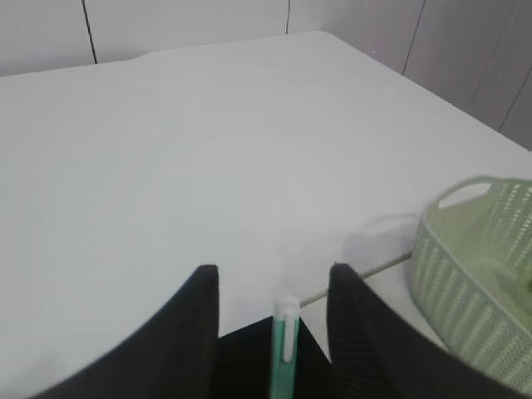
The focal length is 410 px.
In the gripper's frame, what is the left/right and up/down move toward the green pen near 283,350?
Right 0.6 cm, then down 9.6 cm.
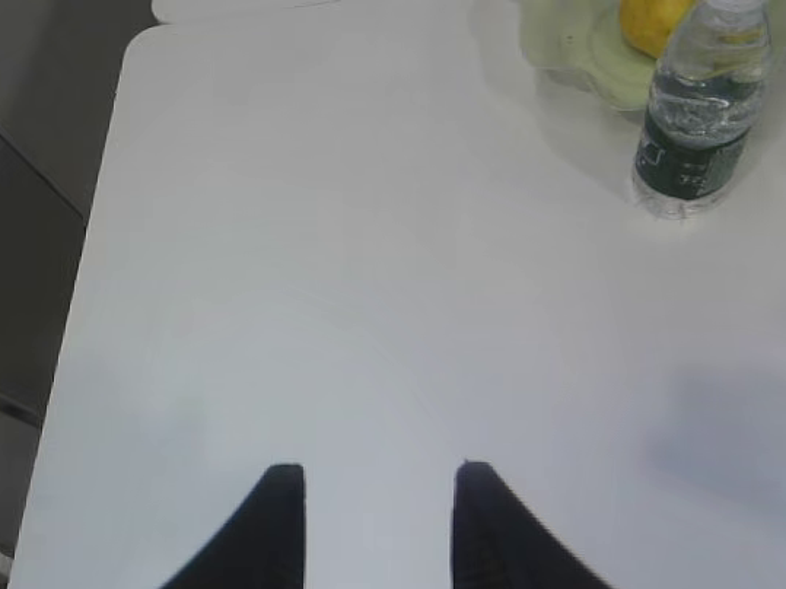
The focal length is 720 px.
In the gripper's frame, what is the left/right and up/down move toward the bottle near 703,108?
Right 18.1 cm, then up 4.2 cm.
